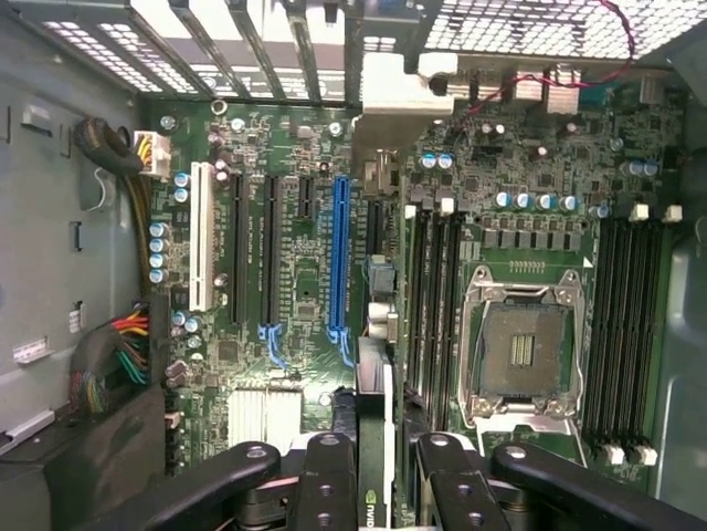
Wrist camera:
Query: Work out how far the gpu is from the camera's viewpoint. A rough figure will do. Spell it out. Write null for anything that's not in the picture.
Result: thirteen centimetres
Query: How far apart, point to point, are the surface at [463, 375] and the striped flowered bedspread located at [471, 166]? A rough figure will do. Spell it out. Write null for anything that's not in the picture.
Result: null
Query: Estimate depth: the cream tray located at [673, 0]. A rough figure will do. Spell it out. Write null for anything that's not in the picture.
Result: null
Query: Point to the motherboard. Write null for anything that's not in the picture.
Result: [299, 300]
